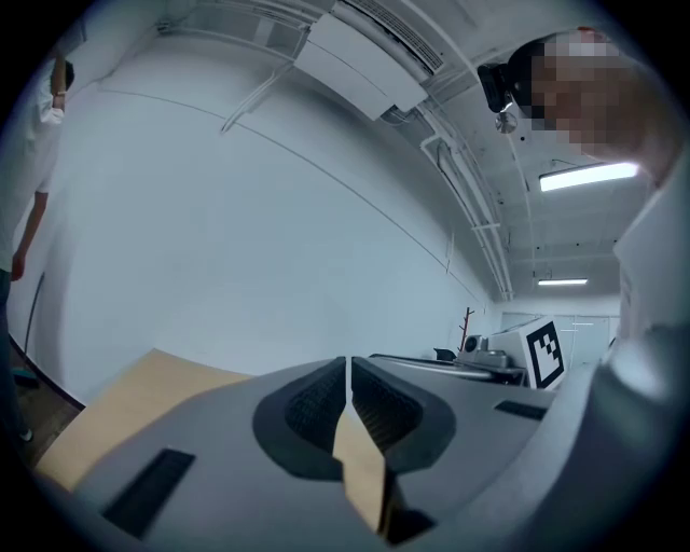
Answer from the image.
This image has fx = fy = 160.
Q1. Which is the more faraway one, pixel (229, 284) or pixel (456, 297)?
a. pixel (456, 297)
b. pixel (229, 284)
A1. a.

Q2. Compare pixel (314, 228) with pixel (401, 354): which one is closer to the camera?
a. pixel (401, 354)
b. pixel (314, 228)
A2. b.

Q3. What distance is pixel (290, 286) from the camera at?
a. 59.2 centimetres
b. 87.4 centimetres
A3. b.

